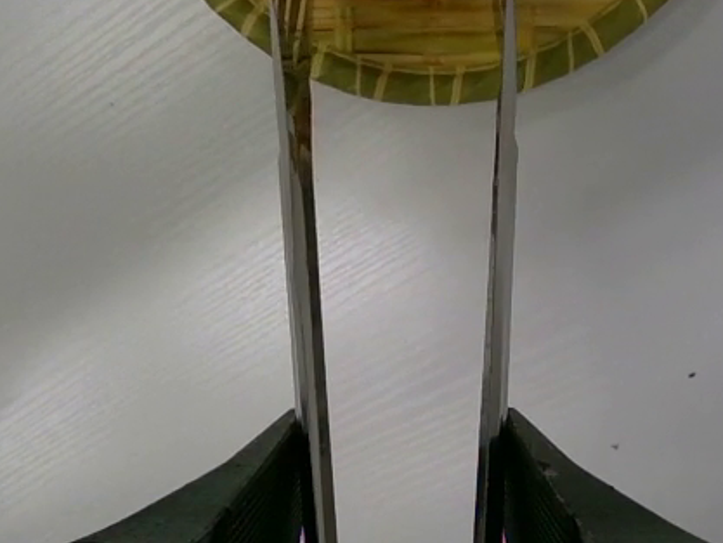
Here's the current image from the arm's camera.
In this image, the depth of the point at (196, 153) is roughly 24.5 cm.
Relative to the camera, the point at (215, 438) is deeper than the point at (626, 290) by 4.5 cm.
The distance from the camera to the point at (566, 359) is 25.4 cm.
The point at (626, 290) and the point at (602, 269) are 1.3 cm apart.
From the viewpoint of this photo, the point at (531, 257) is 24.2 cm away.
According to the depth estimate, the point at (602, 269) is 24.0 cm from the camera.
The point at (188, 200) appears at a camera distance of 25.1 cm.
